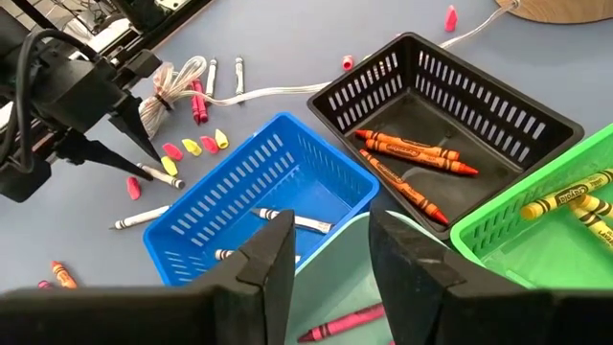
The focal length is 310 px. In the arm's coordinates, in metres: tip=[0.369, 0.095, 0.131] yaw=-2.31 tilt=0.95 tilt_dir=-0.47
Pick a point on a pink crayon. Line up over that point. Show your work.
Pink crayon: pixel (362, 316)
Spot straight below the gripper: (388, 290)
Error right in the picture: about -0.018 m
Error up in the picture: about -0.016 m
Picture right, in the arm's axes = (cos(yaw), sin(yaw)) = (cos(-2.31), sin(-2.31)) = (-0.674, -0.739)
Picture up, in the arm's axes = (-sin(yaw), cos(yaw)) = (0.739, -0.674)
Move = error right * picture right + error up * picture up = -0.018 * (-0.674, -0.739) + (-0.016) * (0.739, -0.674) = (0.000, 0.024) m
Target = tip + move = (0.369, 0.095) + (0.000, 0.024) = (0.369, 0.119) m
Length of the move = sqrt(0.000^2 + 0.024^2) = 0.024 m
Lined up before the move (within 0.02 m)? 0.024 >= 0.02, so no
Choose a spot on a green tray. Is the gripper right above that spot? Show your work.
Green tray: pixel (543, 252)
Spot straight below the gripper: (388, 290)
Error right in the picture: about 0.101 m
Error up in the picture: about 0.018 m
Picture right, in the arm's axes = (cos(yaw), sin(yaw)) = (cos(-2.31), sin(-2.31)) = (-0.674, -0.739)
Picture up, in the arm's axes = (-sin(yaw), cos(yaw)) = (0.739, -0.674)
Move = error right * picture right + error up * picture up = 0.101 * (-0.674, -0.739) + 0.018 * (0.739, -0.674) = (-0.055, -0.087) m
Target = tip + move = (0.369, 0.095) + (-0.055, -0.087) = (0.314, 0.008) m
Length of the move = sqrt((-0.055)^2 + (-0.087)^2) = 0.103 m
Lined up (within 0.02 m)? 0.103 >= 0.02, so no
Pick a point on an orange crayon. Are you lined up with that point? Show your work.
Orange crayon: pixel (435, 215)
Spot straight below the gripper: (388, 290)
Error right in the picture: about 0.041 m
Error up in the picture: about 0.051 m
Picture right, in the arm's axes = (cos(yaw), sin(yaw)) = (cos(-2.31), sin(-2.31)) = (-0.674, -0.739)
Picture up, in the arm's axes = (-sin(yaw), cos(yaw)) = (0.739, -0.674)
Move = error right * picture right + error up * picture up = 0.041 * (-0.674, -0.739) + 0.051 * (0.739, -0.674) = (0.010, -0.065) m
Target = tip + move = (0.369, 0.095) + (0.010, -0.065) = (0.379, 0.030) m
Length of the move = sqrt(0.010^2 + (-0.065)^2) = 0.066 m
Lined up (within 0.02 m)? 0.066 >= 0.02, so no
